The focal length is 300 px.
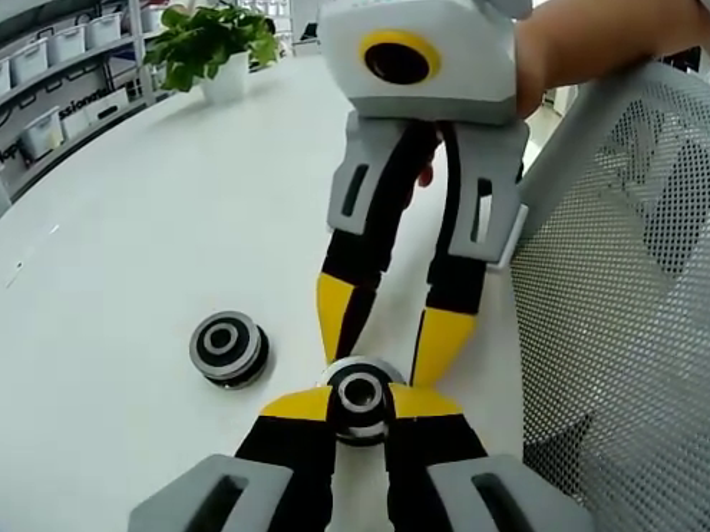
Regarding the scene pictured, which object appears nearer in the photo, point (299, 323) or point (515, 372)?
point (515, 372)

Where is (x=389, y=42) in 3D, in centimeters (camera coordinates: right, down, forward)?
(1.0, -7.0, 7.7)

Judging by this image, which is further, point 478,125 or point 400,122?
point 400,122

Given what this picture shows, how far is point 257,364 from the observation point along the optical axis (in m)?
0.147

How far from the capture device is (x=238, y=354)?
0.466 feet

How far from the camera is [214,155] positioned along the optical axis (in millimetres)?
382

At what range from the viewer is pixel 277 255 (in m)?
0.222

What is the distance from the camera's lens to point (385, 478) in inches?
4.45

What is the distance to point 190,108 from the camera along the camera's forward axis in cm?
68.7

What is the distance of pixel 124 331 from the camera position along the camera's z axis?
17.2 cm

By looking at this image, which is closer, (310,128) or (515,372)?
(515,372)

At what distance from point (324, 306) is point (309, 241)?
0.315 ft

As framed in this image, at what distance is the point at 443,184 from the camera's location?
11.25 inches

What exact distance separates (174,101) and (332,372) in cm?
120.3

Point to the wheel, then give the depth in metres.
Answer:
[357,399], 0.130 metres

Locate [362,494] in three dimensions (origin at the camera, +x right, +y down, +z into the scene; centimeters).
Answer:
(0.2, 10.3, 10.8)

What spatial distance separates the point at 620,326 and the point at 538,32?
0.183 meters

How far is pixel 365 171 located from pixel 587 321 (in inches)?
6.42
